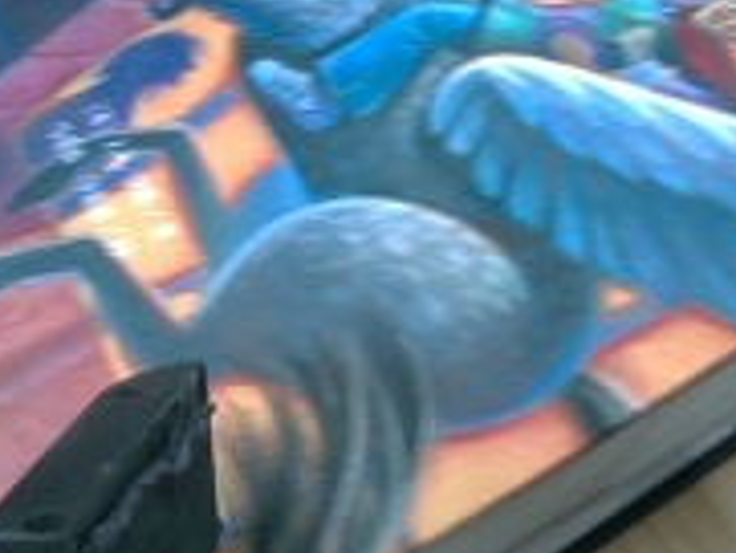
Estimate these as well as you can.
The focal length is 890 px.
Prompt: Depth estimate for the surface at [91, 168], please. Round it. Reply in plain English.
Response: From where the picture was taken, the surface at [91, 168] is about 15 cm away.

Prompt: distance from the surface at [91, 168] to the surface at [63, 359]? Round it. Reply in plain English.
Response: The straight-line distance between the surface at [91, 168] and the surface at [63, 359] is 4 cm.

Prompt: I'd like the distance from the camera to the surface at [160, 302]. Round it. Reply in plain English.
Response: The distance between the lens and the surface at [160, 302] is 13 cm.

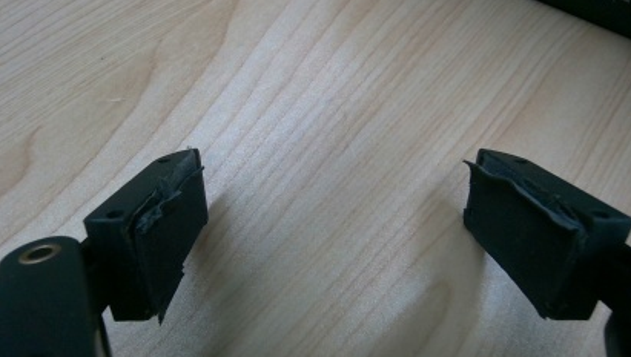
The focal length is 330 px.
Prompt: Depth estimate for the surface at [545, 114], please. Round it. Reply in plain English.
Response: From where the picture was taken, the surface at [545, 114] is about 12 cm away.

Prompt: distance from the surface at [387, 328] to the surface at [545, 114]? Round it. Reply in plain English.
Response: The straight-line distance between the surface at [387, 328] and the surface at [545, 114] is 9 cm.

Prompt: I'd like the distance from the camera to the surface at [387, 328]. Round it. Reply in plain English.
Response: The distance between the lens and the surface at [387, 328] is 9 cm.

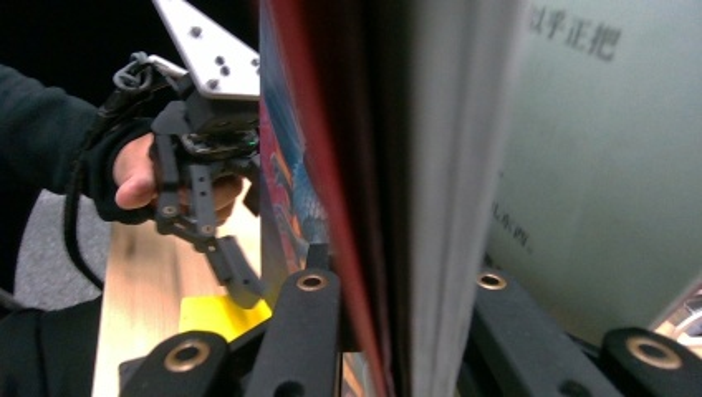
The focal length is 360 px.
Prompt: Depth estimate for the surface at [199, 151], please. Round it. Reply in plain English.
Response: From where the picture was taken, the surface at [199, 151] is about 22 cm away.

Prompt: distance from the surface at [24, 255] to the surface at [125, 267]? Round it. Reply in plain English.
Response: The straight-line distance between the surface at [24, 255] and the surface at [125, 267] is 110 cm.

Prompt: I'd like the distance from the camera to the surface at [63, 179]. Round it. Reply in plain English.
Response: The distance between the lens and the surface at [63, 179] is 29 cm.

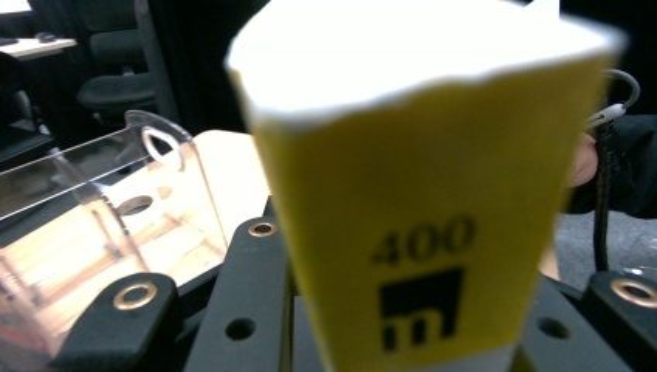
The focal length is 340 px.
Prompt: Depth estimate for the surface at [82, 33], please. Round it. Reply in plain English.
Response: From where the picture was taken, the surface at [82, 33] is about 193 cm away.

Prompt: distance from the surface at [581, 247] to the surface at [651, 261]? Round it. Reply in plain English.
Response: The straight-line distance between the surface at [581, 247] and the surface at [651, 261] is 19 cm.

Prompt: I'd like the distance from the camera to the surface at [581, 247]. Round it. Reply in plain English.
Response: The distance between the lens and the surface at [581, 247] is 117 cm.

